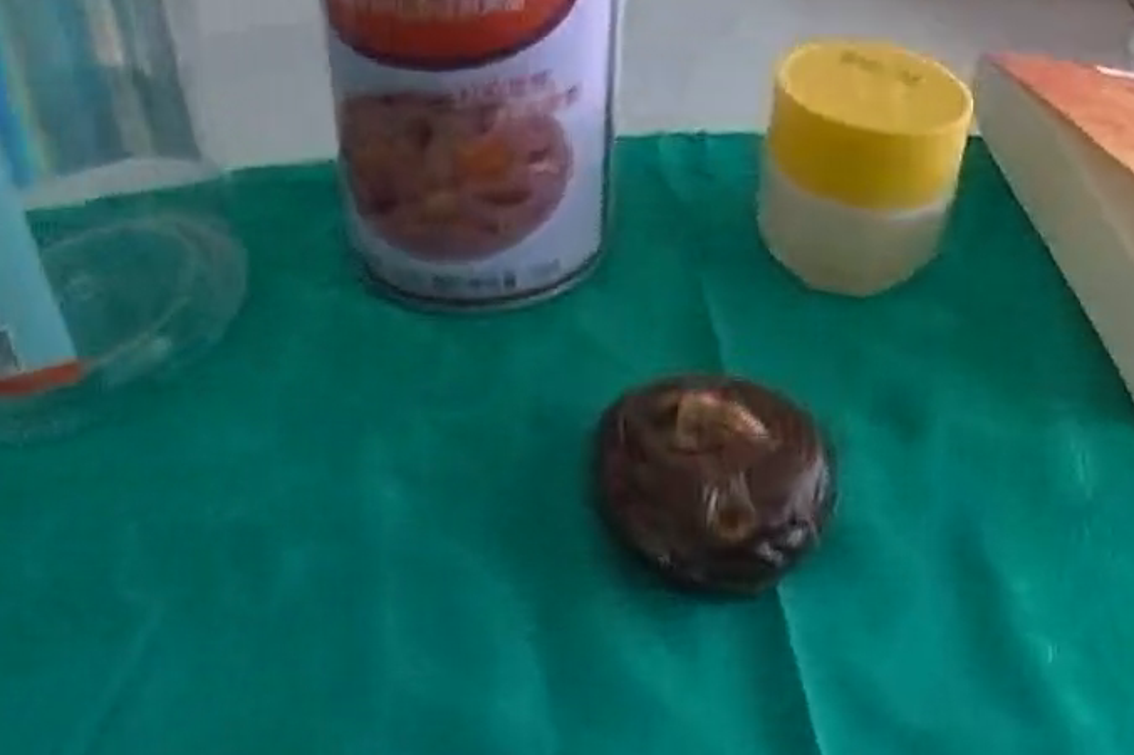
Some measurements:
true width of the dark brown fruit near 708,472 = 4.1 centimeters
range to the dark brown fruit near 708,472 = 17.2 centimeters
